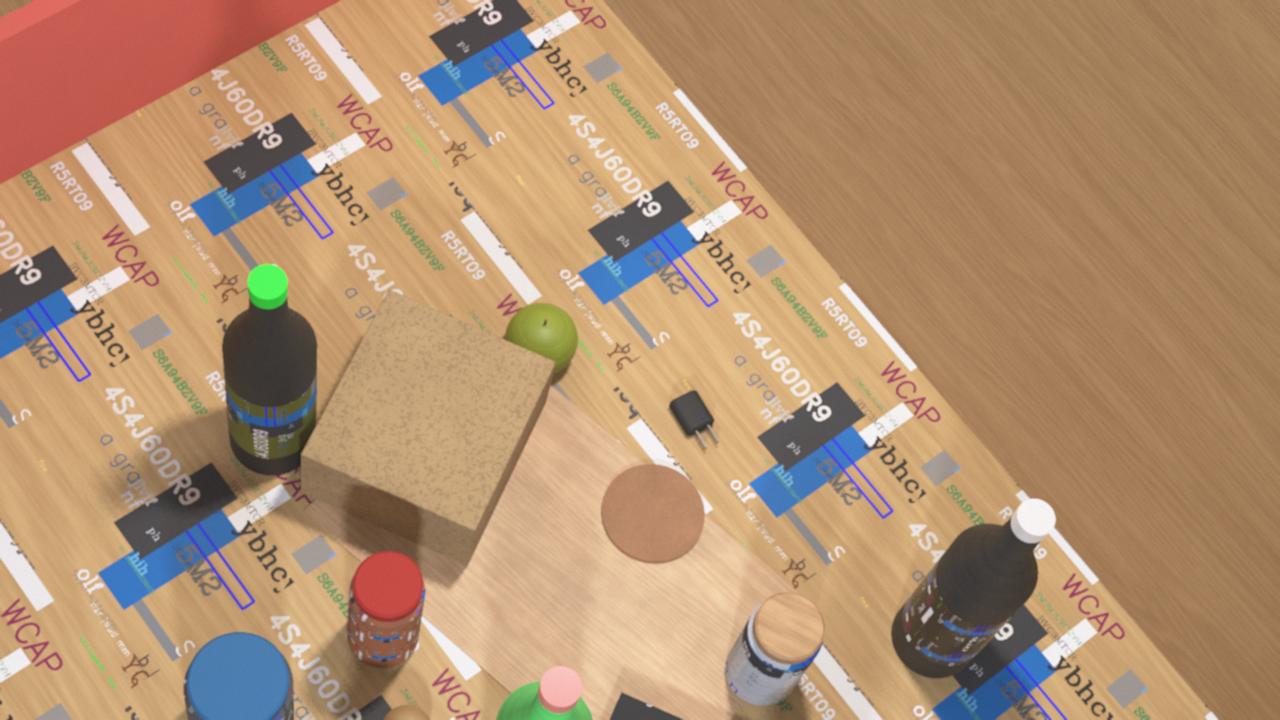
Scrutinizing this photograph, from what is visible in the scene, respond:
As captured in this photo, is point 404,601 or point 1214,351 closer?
point 404,601

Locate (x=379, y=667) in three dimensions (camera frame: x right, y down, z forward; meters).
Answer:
(-0.221, 0.261, 1.817)

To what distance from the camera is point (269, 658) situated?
167.6 centimetres

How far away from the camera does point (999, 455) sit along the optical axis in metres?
2.991

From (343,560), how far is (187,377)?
22.2 centimetres

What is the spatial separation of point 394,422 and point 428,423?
0.029 m

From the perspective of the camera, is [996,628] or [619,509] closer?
[996,628]

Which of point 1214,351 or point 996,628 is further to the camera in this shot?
point 1214,351

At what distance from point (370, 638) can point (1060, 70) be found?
1.883m

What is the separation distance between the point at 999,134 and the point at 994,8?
22.7 cm

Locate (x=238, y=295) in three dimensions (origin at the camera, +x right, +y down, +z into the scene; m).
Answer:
(-0.366, -0.059, 1.952)

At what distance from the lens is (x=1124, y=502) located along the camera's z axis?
298.7cm

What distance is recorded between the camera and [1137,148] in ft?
10.640

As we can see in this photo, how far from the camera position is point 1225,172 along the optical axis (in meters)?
3.247

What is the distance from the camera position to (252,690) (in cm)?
166.4

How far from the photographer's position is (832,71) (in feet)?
10.577

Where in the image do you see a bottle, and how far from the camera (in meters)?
[971,592], 1.718 meters

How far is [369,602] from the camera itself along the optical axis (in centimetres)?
170.5
